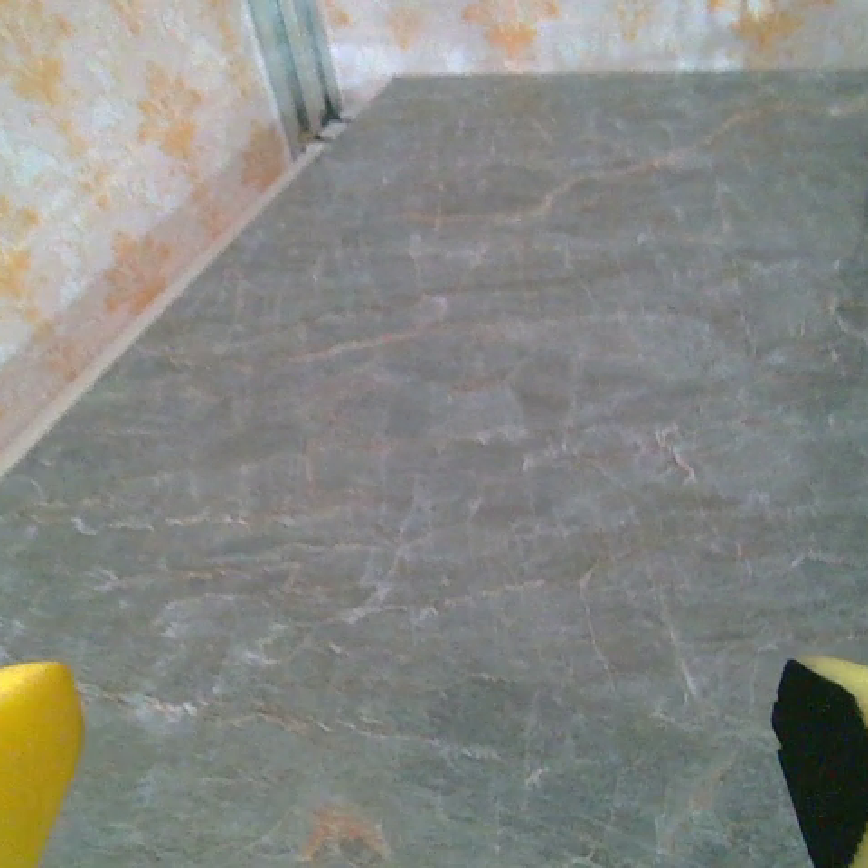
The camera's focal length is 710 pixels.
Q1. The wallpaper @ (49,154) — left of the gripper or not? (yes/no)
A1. yes

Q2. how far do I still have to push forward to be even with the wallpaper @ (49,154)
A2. 29.1 cm

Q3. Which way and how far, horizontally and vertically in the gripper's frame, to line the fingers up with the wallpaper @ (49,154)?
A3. left 18.0 cm and up 4.6 cm

